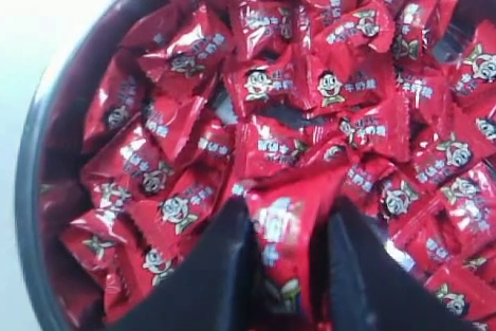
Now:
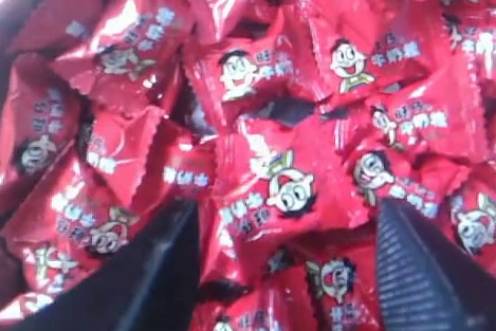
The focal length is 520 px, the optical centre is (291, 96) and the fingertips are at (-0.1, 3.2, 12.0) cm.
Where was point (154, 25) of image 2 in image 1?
[211, 44]
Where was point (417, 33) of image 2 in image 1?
[376, 74]
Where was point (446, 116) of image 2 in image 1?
[386, 130]
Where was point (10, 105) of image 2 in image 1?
[106, 81]
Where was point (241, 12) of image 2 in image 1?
[265, 43]
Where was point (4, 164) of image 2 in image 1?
[96, 120]
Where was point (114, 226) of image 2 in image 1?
[159, 174]
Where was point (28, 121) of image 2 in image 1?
[115, 94]
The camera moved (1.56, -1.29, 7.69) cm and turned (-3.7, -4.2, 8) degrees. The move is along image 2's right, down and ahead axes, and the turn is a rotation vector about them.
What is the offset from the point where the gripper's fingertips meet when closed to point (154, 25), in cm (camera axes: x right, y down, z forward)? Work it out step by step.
Same point in image 1: (211, 44)
Lens distortion: small
Corrected for the turn = (211, 44) rotated by (3.7, 4.2, -8) degrees = (240, 20)
Shift in x = 240 − 154 = 86 px
Pixels from centre = 240 − 291 = -51 px
Depth = (focal length × move right − pixels from centre × move ahead) / shift = (520 × 1.56 − (-51) × 7.69) / 86 = (811.2 − (-392.19)) / 86 = 1203.39 / 86 = 14.0 cm
Right of the camera = (x − centre x) × depth / focal length = (154 − 291) × 14.0 / 520 = -3.7 cm
Down from the camera = (y − centre y) × depth / focal length = (25 − 96) × 14.0 / 520 = -1.9 cm
Offset = (right, down, depth) − fingertips = (-3.7, -1.9, 14.0) − (-0.1, 3.2, 12.0) = (-3.6, -5.1, 2.0) cm
If I closed now, would that point be between the fingertips? no
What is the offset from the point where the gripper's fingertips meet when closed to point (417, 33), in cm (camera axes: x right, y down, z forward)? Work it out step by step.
Same point in image 1: (376, 74)
Lens distortion: small
Corrected for the turn = (376, 74) rotated by (3.7, 4.2, -8) degrees = (410, 25)
Shift in y = 25 − 33 = -8 px, too small to triangulate
Depth by eye ≈ 14.5 cm
Right of the camera = (x − centre x) × depth / focal length = (417 − 291) × 14.5 / 520 = 3.5 cm
Down from the camera = (y − centre y) × depth / focal length = (33 − 96) × 14.5 / 520 = -1.8 cm
Offset = (right, down, depth) − fingertips = (3.5, -1.8, 14.5) − (-0.1, 3.2, 12.0) = (3.6, -5.0, 2.5) cm
If I closed now, would that point be between the fingertips? no
